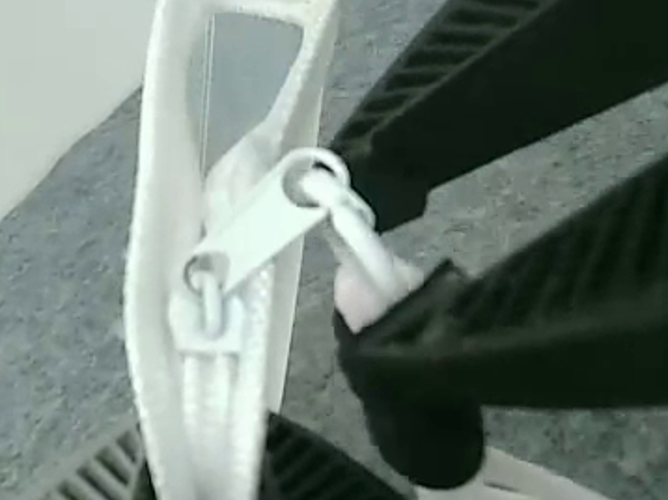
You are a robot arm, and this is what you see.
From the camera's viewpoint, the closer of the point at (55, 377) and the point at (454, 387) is the point at (454, 387).
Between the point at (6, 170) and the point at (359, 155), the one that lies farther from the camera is the point at (6, 170).
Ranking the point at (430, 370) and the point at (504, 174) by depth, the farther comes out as the point at (504, 174).
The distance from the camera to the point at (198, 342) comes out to 11.3 cm.
